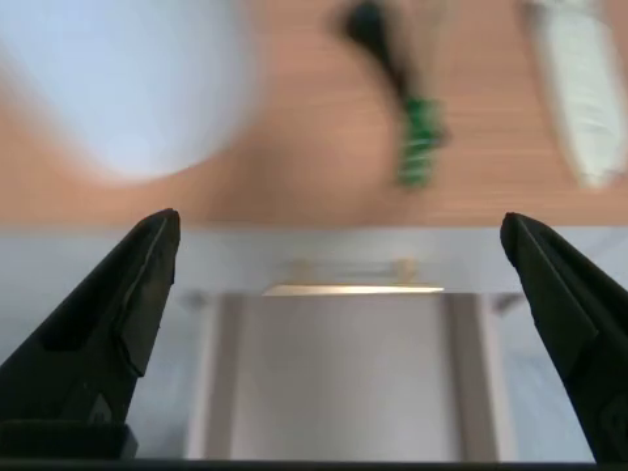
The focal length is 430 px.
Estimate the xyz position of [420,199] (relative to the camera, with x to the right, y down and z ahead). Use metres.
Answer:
(0.067, -0.023, 0.268)

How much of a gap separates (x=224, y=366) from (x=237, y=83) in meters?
0.39

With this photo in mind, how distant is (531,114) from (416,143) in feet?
0.27

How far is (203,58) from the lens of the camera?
24.0 centimetres

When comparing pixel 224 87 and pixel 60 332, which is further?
pixel 224 87

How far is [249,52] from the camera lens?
1.036 feet

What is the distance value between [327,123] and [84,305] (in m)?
0.23

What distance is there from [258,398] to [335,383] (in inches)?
4.44

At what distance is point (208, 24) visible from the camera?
23.3 cm

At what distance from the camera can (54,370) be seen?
0.07 meters

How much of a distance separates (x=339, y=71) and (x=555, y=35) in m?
0.16

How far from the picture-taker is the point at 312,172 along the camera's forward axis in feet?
0.91

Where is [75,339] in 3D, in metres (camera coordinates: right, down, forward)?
(-0.044, 0.019, 0.079)

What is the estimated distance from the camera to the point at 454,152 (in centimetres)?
27.9

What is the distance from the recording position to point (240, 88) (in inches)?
11.52

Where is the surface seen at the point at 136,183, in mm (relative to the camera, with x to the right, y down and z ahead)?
(-116, -34, 277)

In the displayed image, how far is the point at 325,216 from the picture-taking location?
0.873 ft

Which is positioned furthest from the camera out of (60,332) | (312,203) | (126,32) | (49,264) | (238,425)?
(238,425)

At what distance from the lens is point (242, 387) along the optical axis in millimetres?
614

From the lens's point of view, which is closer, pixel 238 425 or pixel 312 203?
pixel 312 203

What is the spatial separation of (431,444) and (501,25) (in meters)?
0.51

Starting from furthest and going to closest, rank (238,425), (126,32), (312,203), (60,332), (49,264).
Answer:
(238,425), (49,264), (312,203), (126,32), (60,332)

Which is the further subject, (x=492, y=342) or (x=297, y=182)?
(x=492, y=342)
